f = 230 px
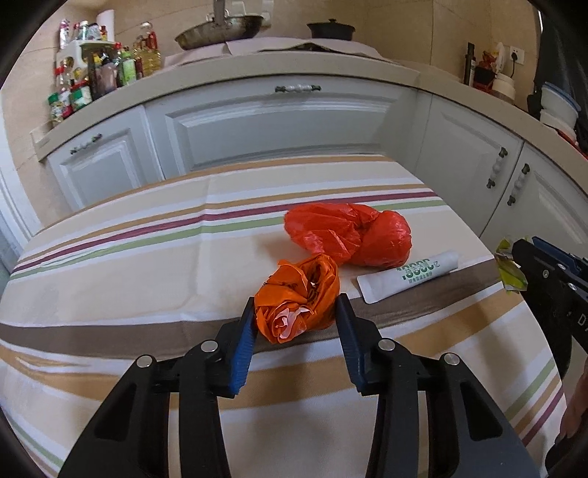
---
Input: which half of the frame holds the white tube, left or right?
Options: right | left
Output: right
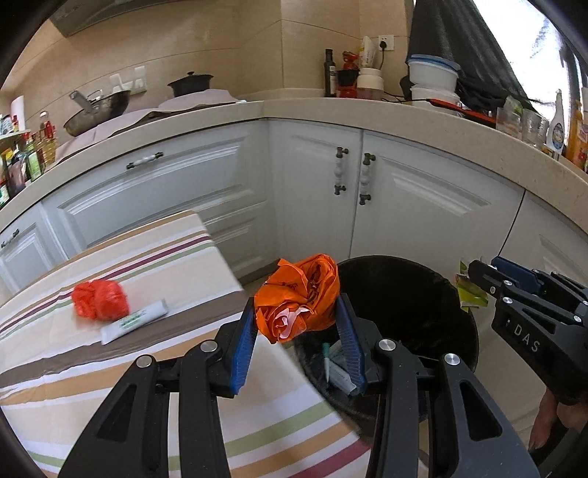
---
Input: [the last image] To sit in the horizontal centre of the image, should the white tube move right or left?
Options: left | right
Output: right
